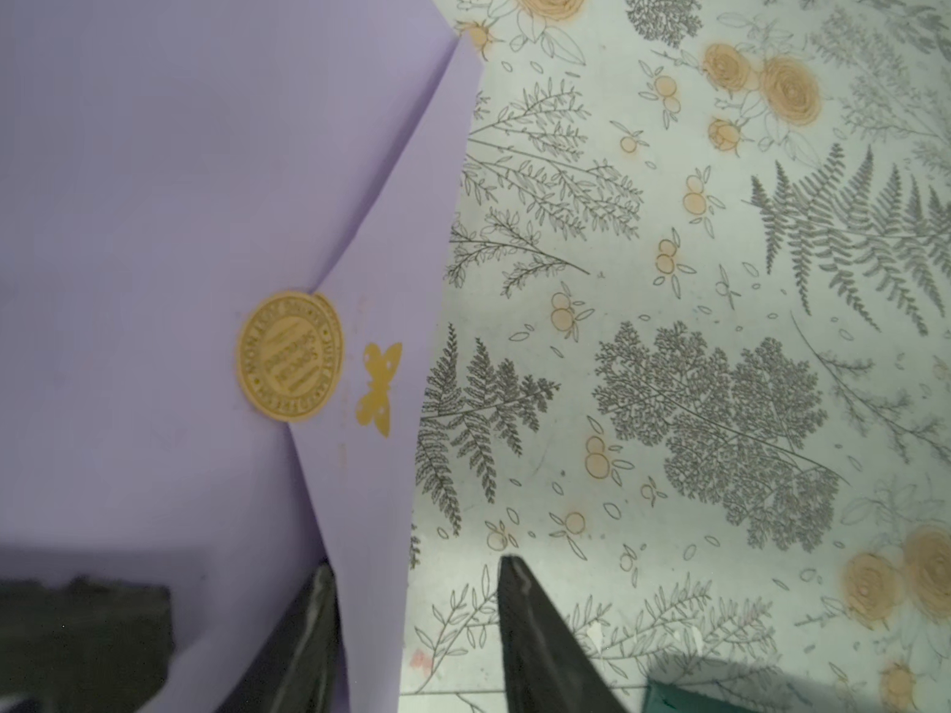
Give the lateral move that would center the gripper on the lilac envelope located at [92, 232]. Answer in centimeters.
left: 5.5 centimeters
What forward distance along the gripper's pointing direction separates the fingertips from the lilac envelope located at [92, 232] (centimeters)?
around 0.5 centimeters
